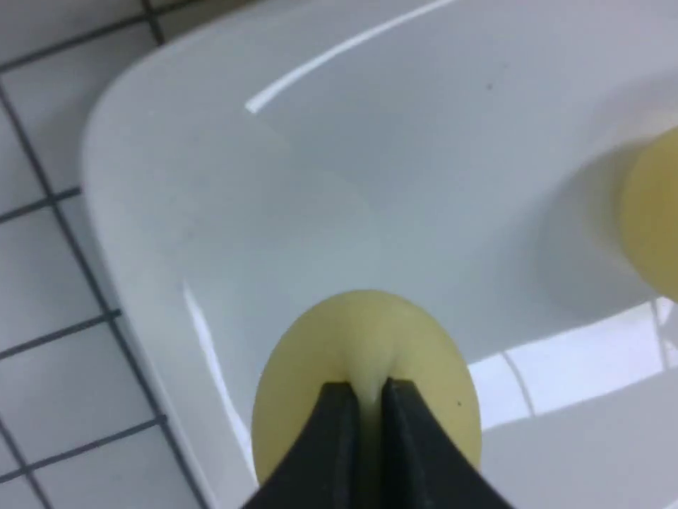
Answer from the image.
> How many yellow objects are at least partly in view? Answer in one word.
Two
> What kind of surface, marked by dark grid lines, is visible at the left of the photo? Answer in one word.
Tiles
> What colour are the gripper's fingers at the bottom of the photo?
The gripper's fingers are black.
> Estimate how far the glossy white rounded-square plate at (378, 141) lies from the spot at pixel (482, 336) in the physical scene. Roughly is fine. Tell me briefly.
About 8 cm apart.
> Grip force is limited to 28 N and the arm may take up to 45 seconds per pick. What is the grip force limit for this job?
The grip force limit is 28 N.
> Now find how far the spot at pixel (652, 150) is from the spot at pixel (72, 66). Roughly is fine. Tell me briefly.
Around 19 cm.
